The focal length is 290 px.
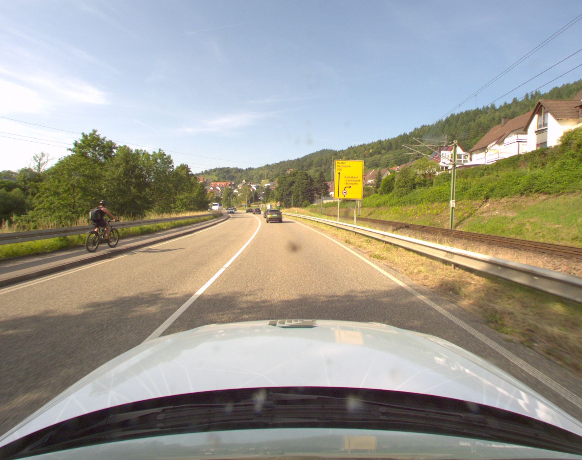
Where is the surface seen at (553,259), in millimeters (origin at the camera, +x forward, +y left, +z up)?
(7966, -7025, -753)

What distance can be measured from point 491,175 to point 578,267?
30.9 meters

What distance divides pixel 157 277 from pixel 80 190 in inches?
1237

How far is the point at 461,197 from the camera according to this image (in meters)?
33.1

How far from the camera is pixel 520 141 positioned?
4522 centimetres

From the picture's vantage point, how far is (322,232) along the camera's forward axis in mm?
18710

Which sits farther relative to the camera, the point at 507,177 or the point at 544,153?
the point at 507,177

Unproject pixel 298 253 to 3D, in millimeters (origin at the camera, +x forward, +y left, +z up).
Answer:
(10112, -277, -778)

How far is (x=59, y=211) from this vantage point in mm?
28686

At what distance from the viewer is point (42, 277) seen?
7044mm

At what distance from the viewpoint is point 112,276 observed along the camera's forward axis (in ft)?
23.1

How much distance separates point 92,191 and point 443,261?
36347 mm

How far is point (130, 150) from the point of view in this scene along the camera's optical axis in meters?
45.6

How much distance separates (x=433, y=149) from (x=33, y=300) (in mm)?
26793

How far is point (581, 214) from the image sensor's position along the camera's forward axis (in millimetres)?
15787

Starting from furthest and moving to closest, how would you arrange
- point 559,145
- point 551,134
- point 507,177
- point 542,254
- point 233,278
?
point 551,134 > point 507,177 > point 559,145 > point 542,254 > point 233,278

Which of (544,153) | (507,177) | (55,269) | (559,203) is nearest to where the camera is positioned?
(55,269)

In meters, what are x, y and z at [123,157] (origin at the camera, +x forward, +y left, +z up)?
(37.12, 21.61, 9.28)

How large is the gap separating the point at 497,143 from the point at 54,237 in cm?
6020

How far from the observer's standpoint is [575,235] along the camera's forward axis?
14.2 meters

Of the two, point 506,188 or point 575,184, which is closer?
point 575,184

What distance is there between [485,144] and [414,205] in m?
19.3

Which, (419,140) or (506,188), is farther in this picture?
(506,188)
